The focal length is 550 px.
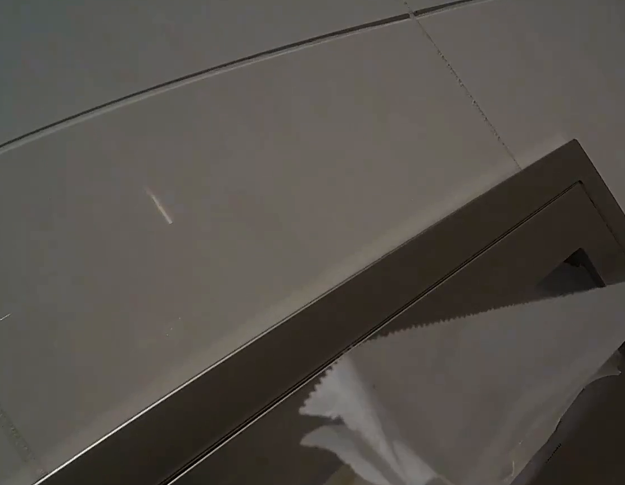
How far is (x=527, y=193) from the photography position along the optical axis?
1.056ft

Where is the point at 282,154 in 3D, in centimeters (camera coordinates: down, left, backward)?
(-4.3, 1.5, -27.7)

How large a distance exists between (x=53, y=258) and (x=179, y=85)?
0.101 meters

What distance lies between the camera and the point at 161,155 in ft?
0.831

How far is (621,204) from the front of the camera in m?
0.366

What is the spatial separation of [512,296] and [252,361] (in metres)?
0.150

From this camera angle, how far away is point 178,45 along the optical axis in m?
0.280

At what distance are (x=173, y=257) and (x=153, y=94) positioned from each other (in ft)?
0.259

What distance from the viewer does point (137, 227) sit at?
23.6 centimetres

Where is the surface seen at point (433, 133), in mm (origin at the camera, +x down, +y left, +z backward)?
(-65, -68, -321)

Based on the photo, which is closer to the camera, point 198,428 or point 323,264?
point 198,428

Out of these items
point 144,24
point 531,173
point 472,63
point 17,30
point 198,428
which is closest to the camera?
point 198,428

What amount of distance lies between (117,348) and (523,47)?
0.336m

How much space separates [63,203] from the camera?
0.230 m

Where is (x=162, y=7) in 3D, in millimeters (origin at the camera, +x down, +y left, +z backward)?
(-116, 74, -286)

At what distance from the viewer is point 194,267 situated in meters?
0.237

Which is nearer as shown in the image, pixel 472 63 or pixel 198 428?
pixel 198 428

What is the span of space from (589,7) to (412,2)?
0.201 m

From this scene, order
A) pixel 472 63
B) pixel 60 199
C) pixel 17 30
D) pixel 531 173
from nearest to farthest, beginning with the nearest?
pixel 60 199, pixel 17 30, pixel 531 173, pixel 472 63

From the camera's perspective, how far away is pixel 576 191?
339mm

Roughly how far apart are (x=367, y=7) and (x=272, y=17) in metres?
0.066

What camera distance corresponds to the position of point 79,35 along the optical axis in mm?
263

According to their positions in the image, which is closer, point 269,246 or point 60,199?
point 60,199
